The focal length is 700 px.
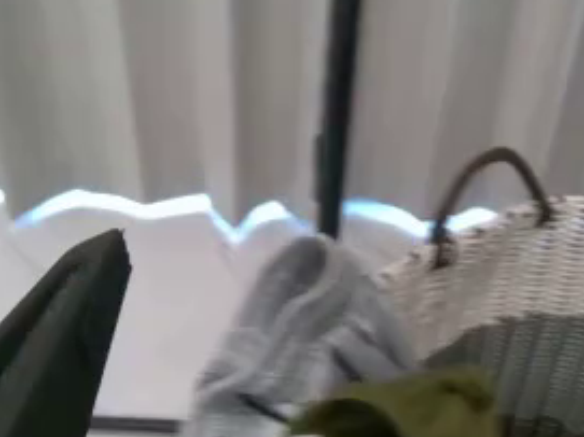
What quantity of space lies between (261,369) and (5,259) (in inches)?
38.99

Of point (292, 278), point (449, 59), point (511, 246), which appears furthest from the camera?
point (449, 59)

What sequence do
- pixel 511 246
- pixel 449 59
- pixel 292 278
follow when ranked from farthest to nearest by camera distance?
1. pixel 449 59
2. pixel 511 246
3. pixel 292 278

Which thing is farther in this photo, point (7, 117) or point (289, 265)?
point (7, 117)

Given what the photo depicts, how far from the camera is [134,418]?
98.2 cm

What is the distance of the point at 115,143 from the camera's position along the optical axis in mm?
1385

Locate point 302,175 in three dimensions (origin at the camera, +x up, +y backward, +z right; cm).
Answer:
(8.1, -135.8, 2.2)

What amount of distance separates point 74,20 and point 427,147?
676mm

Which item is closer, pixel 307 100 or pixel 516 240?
pixel 516 240

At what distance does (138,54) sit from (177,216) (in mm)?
327

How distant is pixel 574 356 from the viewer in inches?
29.74

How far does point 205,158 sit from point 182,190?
96 mm

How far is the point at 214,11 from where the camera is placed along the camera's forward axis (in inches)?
47.97

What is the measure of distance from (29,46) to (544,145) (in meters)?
0.951

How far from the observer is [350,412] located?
364mm

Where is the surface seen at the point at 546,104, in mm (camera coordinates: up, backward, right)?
(209, -1271, 466)

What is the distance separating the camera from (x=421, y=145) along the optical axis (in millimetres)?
1355

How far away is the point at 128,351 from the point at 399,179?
0.633 metres

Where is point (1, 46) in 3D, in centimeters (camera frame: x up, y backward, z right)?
(29.6, -126.6, -50.1)

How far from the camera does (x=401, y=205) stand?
4.729 feet

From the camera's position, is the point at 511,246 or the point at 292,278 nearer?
the point at 292,278

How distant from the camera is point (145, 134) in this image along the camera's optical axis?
1362mm

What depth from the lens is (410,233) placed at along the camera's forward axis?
1.420 metres
